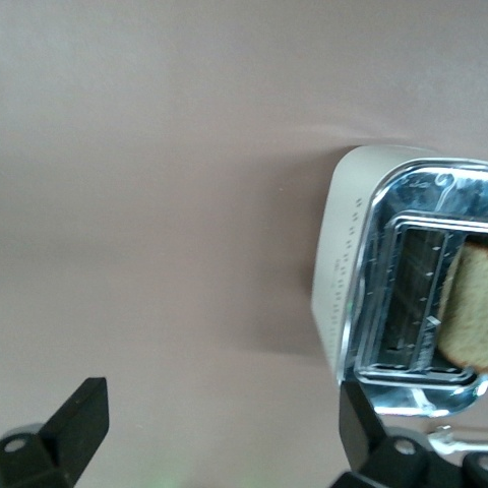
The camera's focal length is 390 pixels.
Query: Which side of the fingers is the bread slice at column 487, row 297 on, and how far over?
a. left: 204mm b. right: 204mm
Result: b.
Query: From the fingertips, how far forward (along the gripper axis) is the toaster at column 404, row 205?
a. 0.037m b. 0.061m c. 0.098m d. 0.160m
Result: d.
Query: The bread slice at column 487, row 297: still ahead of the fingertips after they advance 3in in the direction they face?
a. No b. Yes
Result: b.
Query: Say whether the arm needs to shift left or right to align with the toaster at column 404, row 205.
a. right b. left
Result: a.
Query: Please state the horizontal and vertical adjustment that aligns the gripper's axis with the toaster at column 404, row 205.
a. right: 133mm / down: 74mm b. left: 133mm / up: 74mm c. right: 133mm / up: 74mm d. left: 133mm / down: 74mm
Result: c.
